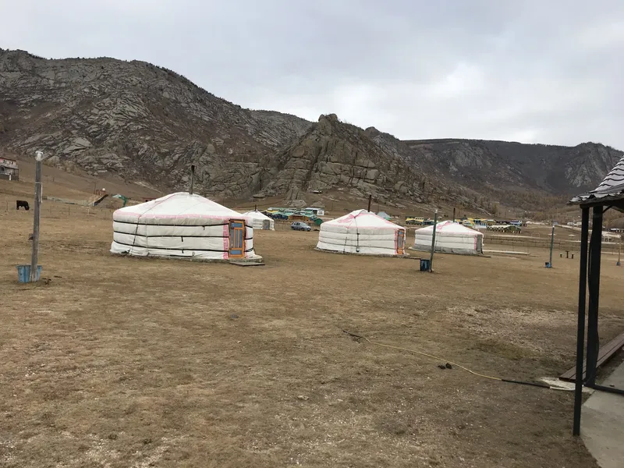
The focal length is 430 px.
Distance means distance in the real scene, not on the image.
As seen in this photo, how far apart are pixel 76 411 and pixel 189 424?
912 mm

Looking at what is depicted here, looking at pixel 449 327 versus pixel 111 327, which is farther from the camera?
pixel 449 327

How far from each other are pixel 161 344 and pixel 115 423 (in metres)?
2.00

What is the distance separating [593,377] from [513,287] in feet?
29.2

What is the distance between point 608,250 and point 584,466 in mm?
45638

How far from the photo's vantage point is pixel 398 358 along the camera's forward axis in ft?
17.3

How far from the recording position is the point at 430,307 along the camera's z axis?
28.8ft

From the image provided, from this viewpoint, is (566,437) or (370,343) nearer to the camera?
(566,437)

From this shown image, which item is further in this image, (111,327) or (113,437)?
(111,327)

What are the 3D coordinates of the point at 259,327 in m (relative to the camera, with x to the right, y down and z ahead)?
(-0.78, 1.39, 6.34)

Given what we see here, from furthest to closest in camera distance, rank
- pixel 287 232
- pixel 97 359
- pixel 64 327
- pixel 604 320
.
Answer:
1. pixel 287 232
2. pixel 604 320
3. pixel 64 327
4. pixel 97 359

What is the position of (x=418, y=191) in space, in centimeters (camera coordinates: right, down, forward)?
(1981, -791, 7944)

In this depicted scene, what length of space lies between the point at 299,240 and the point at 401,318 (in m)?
20.8

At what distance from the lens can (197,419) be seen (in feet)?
10.9

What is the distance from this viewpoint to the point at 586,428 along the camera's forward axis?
3482 millimetres

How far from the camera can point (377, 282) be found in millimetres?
11930

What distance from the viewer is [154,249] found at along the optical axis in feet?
47.5

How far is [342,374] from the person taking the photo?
15.0 ft

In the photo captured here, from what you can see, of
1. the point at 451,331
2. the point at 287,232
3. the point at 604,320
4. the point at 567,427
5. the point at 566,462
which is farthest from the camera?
the point at 287,232

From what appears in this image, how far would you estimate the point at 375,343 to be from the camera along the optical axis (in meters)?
5.88

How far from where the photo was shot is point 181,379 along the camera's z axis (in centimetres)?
413

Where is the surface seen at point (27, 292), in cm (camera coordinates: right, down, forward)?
(-492, 102, 739)

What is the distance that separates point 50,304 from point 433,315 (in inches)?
258
